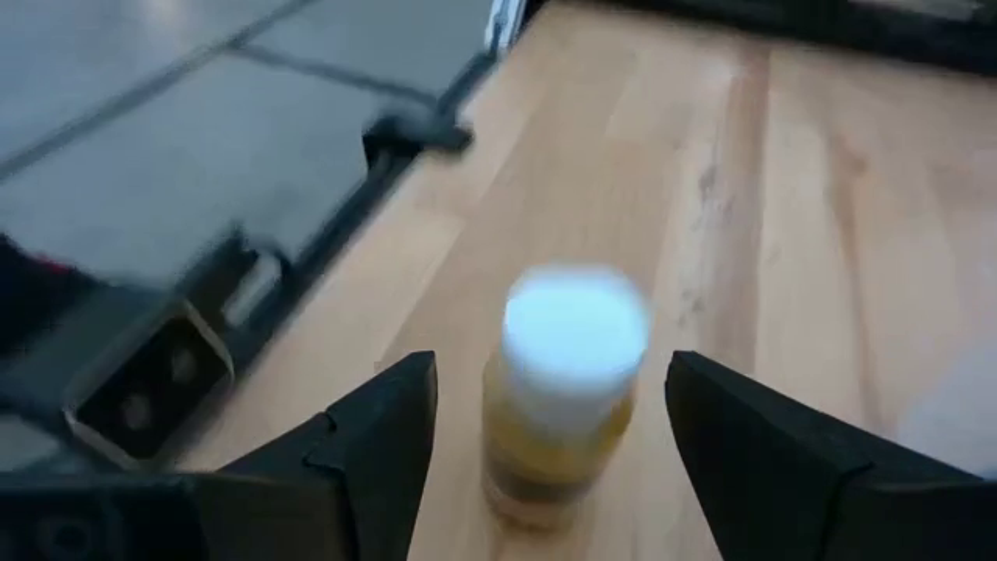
[INFO] the bottle horizontal offset from tool tip (cm; count left as positive): -0.4
[INFO] the bottle height off gripper centerline, wrist view (cm; positive means down): -1.5
